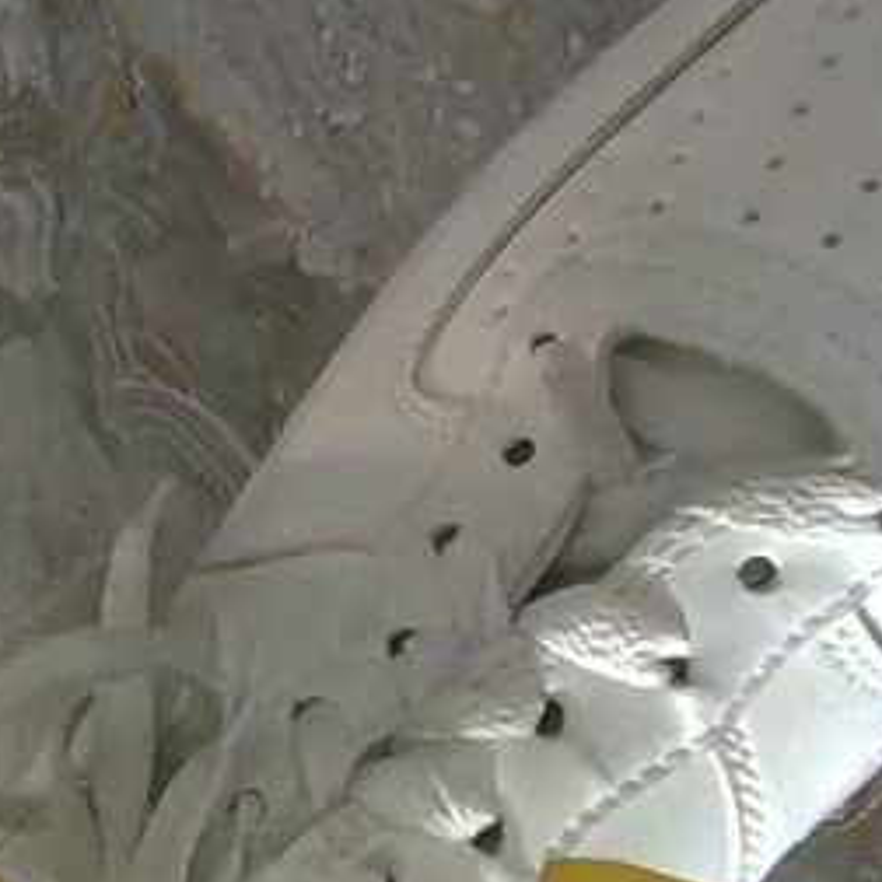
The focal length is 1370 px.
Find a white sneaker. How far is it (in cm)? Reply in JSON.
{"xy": [771, 372], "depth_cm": 14.2}
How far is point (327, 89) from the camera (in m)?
0.247
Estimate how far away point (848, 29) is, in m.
0.162
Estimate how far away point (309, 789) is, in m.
0.136
